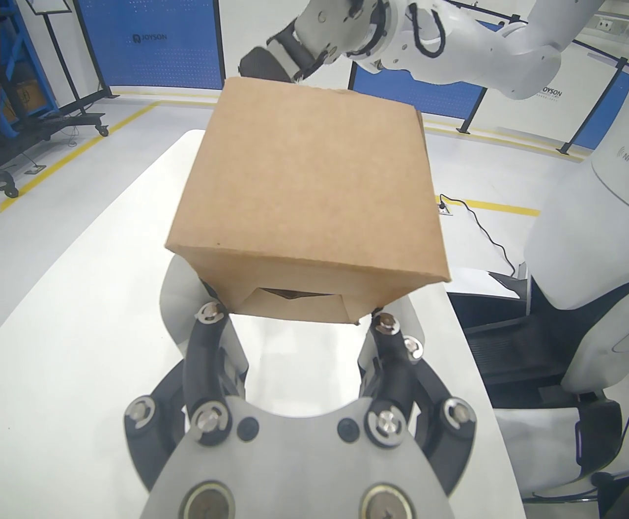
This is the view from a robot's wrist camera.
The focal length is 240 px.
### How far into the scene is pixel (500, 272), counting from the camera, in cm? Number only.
127.0

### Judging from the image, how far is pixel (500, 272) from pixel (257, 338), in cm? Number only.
153.4

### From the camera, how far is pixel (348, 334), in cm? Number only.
30.1

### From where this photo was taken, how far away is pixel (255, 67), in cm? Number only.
21.8

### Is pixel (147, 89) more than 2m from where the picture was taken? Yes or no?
yes

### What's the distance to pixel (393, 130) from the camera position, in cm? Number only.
8.6

